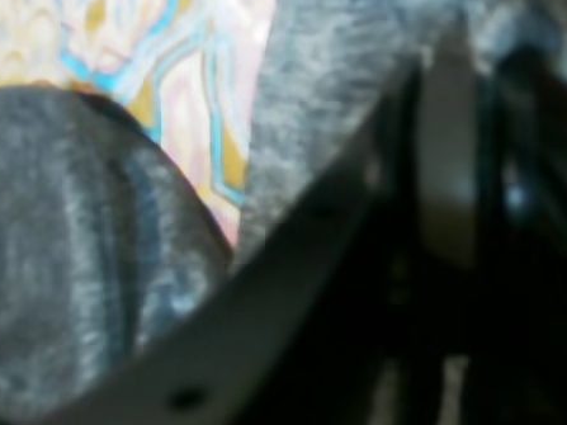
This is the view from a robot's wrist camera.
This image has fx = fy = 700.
depth of point <199, 355> ... 68mm
more distant of point <33, 66> / point <174, 81> ... point <33, 66>
point <98, 122> depth value ... 212mm
nearer item, point <142, 127> vs point <182, 254> ... point <182, 254>
depth of point <195, 166> ... 177mm
